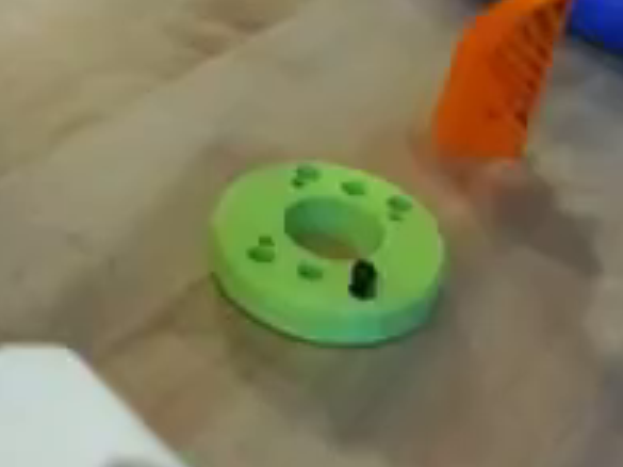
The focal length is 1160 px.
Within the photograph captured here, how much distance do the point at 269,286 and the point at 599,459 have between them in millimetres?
125

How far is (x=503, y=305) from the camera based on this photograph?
0.447 meters

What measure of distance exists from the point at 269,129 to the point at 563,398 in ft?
0.589

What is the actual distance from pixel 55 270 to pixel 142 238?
0.037 m

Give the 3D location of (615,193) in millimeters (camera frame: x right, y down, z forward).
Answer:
(136, -18, 525)

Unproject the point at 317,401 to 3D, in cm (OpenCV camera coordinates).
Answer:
(0.2, 5.6, 38.9)

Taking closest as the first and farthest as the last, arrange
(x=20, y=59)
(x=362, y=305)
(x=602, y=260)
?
1. (x=362, y=305)
2. (x=602, y=260)
3. (x=20, y=59)

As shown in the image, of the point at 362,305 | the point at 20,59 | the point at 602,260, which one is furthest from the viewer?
the point at 20,59

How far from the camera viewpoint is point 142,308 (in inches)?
16.03

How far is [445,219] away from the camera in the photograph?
485 mm

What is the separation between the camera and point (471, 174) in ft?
1.690

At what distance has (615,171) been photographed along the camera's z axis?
540mm

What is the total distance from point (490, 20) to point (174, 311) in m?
0.195

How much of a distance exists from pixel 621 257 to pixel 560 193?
46 mm

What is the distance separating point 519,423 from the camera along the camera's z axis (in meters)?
0.399

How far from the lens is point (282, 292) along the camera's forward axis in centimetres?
40.2

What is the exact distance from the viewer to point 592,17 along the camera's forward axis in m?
0.616

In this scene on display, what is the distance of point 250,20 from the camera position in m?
0.585

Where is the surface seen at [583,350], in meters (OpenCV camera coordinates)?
(0.101, 0.043, 0.436)

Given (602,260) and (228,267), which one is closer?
(228,267)

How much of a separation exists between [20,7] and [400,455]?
30.5 cm

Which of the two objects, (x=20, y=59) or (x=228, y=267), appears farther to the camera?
(x=20, y=59)
